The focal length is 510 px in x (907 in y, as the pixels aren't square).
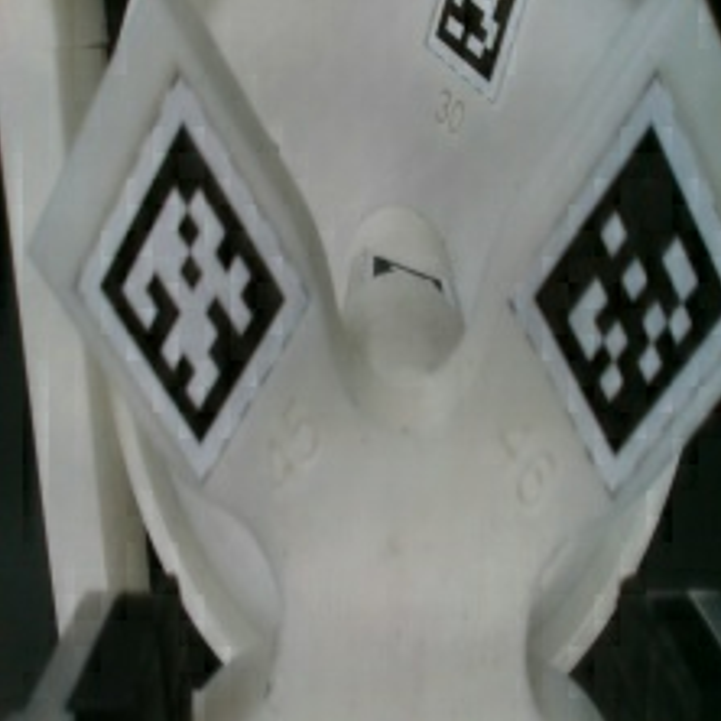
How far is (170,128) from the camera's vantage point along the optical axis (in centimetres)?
7.1

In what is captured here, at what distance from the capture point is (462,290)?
0.591ft

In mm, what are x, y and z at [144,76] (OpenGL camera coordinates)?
(-29, 22, -70)

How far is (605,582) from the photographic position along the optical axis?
18.8 cm

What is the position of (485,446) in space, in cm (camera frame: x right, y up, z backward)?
(1.9, -0.7, -7.6)

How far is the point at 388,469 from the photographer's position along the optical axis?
3.06 inches

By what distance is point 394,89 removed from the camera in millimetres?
169

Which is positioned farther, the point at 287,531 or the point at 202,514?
the point at 202,514

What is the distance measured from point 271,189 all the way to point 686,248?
57mm

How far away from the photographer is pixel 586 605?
0.191 metres

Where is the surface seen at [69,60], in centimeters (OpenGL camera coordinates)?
(-9.0, 5.3, -16.0)

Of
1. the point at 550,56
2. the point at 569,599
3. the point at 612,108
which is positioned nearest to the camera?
the point at 612,108

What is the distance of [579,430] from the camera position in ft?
0.247

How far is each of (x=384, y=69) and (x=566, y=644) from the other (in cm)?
13.5

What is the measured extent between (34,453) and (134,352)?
0.164m

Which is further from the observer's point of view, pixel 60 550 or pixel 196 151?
pixel 60 550

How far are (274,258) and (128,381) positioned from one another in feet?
0.084

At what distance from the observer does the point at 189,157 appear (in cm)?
7.1

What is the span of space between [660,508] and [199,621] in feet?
0.563

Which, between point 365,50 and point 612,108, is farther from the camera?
point 365,50

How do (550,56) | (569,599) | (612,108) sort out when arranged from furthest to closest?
(569,599) > (550,56) > (612,108)

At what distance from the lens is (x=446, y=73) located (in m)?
0.167
